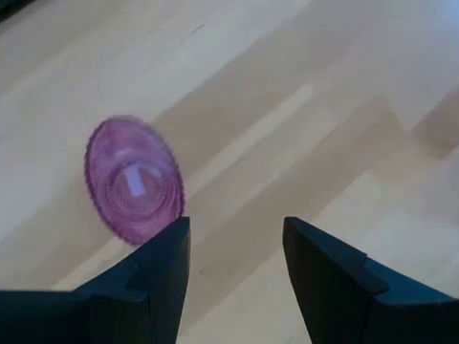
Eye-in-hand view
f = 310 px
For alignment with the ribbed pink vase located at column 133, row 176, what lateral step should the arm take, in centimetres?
4.3 centimetres left
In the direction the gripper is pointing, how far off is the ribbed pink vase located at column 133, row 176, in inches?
1.2 inches
